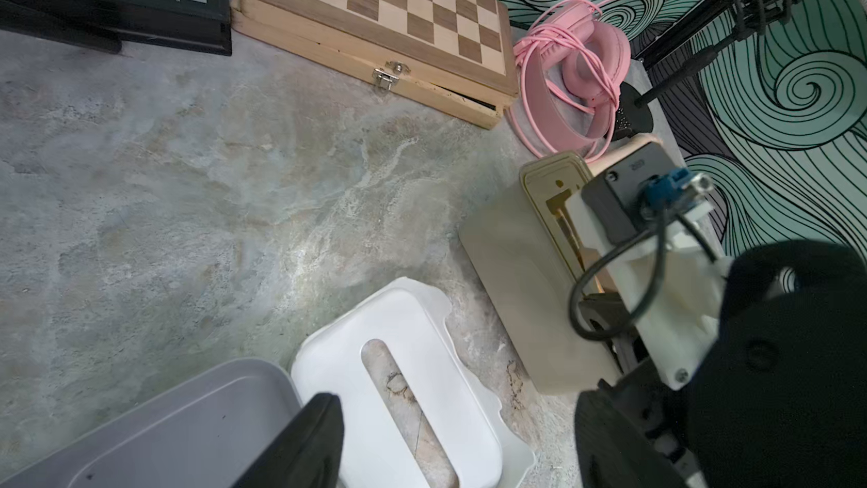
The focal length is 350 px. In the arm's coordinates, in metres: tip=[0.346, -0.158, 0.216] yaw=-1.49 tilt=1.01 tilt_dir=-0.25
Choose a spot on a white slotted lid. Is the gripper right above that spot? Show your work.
White slotted lid: pixel (346, 379)
Spot straight below the gripper: (331, 400)
Gap right in the image ≈ 0.008 m
Gap up in the image ≈ 0.014 m
Image right, in the arm's axes = (cos(yaw), sin(yaw)) = (cos(-1.49), sin(-1.49)) = (0.081, -0.997)
Image up, in the arm's axes = (-sin(yaw), cos(yaw)) = (0.997, 0.081)
Move = gap right × image right + gap up × image up = 0.008 × (0.081, -0.997) + 0.014 × (0.997, 0.081) = (0.015, -0.007) m
New position = tip + move = (0.346, -0.158) + (0.015, -0.007) = (0.361, -0.165) m
Length of the move = √(0.015² + (-0.007)²) = 0.017 m
Lined up (within 0.02 m)? 0.017 < 0.02, so yes
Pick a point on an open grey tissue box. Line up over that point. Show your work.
Open grey tissue box: pixel (157, 434)
Spot straight below the gripper: (331, 400)
Gap right in the image ≈ -0.100 m
Gap up in the image ≈ -0.016 m
Image right, in the arm's axes = (cos(yaw), sin(yaw)) = (cos(-1.49), sin(-1.49)) = (0.081, -0.997)
Image up, in the arm's axes = (-sin(yaw), cos(yaw)) = (0.997, 0.081)
Move = gap right × image right + gap up × image up = -0.100 × (0.081, -0.997) + (-0.016) × (0.997, 0.081) = (-0.024, 0.098) m
New position = tip + move = (0.346, -0.158) + (-0.024, 0.098) = (0.322, -0.060) m
Length of the move = √((-0.024)² + 0.098²) = 0.101 m
Lined up already (within 0.02 m)? 0.101 ≥ 0.02, so no
